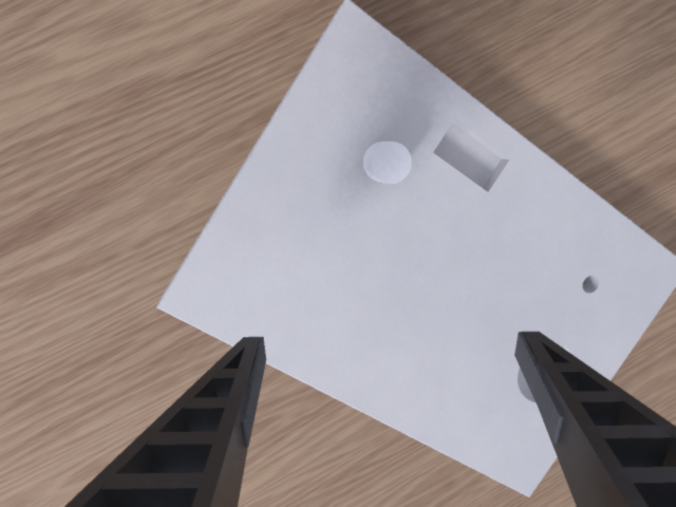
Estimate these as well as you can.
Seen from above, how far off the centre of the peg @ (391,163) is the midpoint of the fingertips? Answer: 4.9 cm.
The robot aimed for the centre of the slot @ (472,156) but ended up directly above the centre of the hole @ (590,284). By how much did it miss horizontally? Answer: 7.4 cm.
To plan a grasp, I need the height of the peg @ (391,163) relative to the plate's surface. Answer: 1.1 cm.
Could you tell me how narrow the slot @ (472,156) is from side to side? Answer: 1.4 cm.
